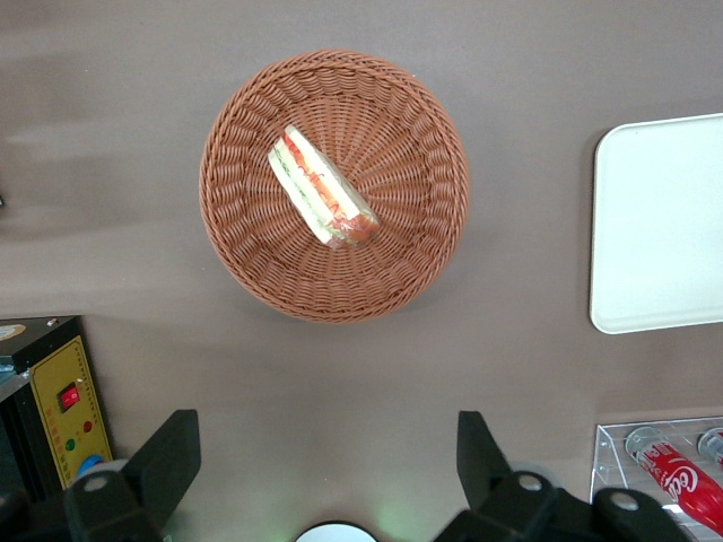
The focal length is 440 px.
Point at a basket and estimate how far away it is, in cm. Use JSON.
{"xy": [250, 272], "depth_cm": 50.9}
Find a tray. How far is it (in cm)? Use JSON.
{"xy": [661, 226], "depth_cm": 54.6}
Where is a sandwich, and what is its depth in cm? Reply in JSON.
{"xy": [322, 188], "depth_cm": 42.9}
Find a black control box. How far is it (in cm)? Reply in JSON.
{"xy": [62, 400], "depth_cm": 51.8}
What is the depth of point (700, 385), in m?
0.61
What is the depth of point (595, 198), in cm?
53.2
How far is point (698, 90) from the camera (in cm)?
50.3
